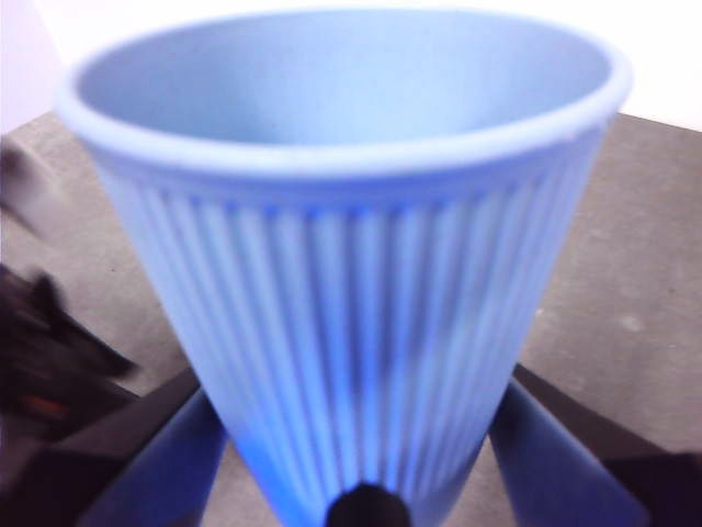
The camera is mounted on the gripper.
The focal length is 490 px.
distance from pixel (x=67, y=401) to pixel (x=501, y=452), in mm? Answer: 203 mm
From where the camera is, is pixel (x=499, y=295) the more distant one compared to pixel (x=208, y=486)? Answer: No
Give an estimate of the distance between pixel (x=499, y=295) and pixel (x=149, y=46). Use mm. Answer: 69 mm
